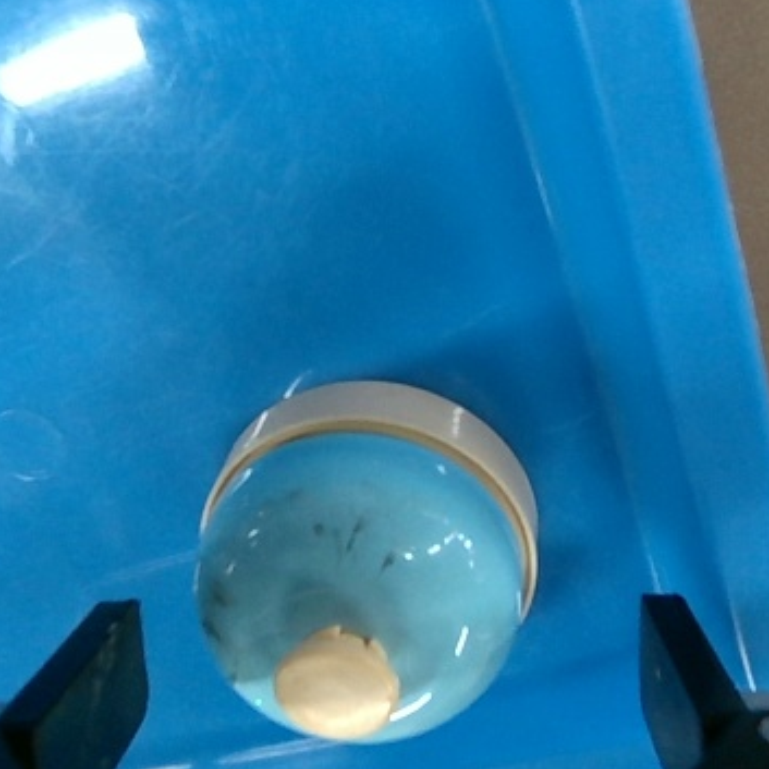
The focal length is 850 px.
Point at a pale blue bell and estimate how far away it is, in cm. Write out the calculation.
Position in the image: (367, 567)
Endpoints: (352, 741), (384, 381)
Apparent size = sqrt((384 - 352)**2 + (741 - 381)**2) = 361 px
True size ~ 6.0 cm
Distance = focal length * true size / apparent size = 850 * 6.0 / 361 = 14.1 cm
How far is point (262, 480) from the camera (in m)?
0.142
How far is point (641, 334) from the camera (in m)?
0.123
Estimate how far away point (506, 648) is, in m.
0.147
